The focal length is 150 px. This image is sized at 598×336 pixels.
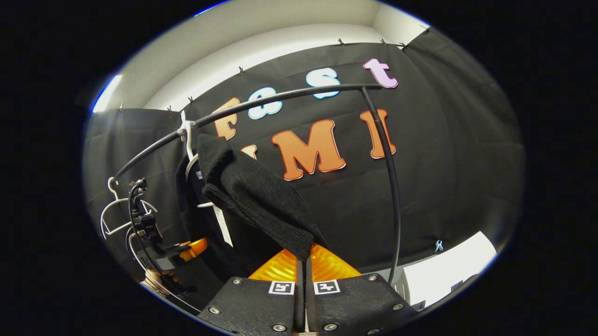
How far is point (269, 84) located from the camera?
3.002ft

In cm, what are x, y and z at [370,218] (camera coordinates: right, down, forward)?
(45.8, 35.1, 86.7)

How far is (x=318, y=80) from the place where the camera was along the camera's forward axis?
2.761 ft

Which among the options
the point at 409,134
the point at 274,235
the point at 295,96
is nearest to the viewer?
the point at 274,235

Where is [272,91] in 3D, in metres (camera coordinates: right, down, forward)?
(-0.208, -0.653, 0.914)

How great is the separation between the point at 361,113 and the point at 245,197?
90.7cm

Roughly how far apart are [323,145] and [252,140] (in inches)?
18.80

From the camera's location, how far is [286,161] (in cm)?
91.9

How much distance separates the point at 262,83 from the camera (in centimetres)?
92.8

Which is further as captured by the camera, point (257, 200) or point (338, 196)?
point (338, 196)

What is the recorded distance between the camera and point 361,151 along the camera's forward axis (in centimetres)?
83.0

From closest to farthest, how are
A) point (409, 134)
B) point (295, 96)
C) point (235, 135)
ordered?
point (295, 96) → point (409, 134) → point (235, 135)

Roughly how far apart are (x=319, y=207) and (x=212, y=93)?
1.460 metres

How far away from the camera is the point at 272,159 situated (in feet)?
3.065

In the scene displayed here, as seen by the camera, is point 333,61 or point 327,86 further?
point 333,61

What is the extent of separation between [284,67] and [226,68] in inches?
27.44

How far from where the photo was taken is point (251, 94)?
0.951 meters

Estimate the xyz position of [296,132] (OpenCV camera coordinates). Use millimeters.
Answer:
(-26, -274, 886)

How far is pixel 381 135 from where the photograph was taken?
31.2 cm

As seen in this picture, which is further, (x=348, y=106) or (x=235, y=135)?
(x=235, y=135)

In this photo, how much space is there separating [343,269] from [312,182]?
0.830m

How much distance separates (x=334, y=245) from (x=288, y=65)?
160.1 centimetres

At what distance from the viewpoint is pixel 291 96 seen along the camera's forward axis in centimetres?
28.4
